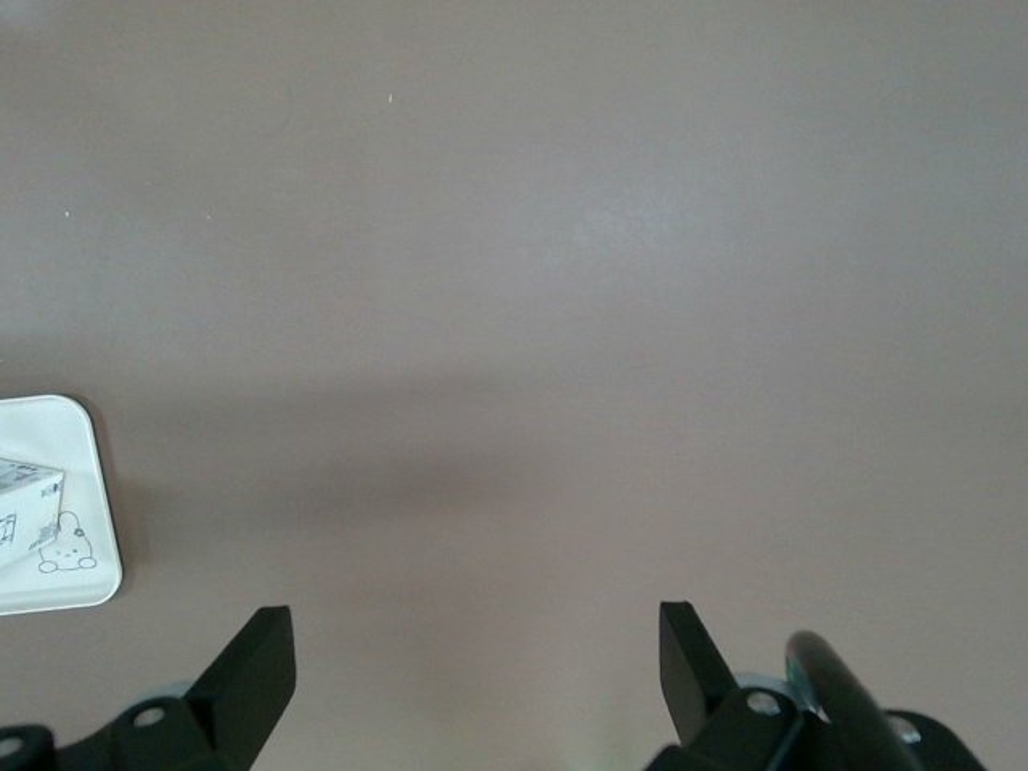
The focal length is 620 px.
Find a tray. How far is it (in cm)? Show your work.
Location: (89, 516)
Endpoints: (61, 397), (61, 607)
Span in the image = 607 - 397 = 210 px
Actual span ≈ 22.1 cm
Depth = focal length × actual span / span in the image = 620 × 22.1 / 210 = 65.2 cm
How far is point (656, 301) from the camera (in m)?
0.591
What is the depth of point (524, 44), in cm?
55.8
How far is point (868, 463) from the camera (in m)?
0.613
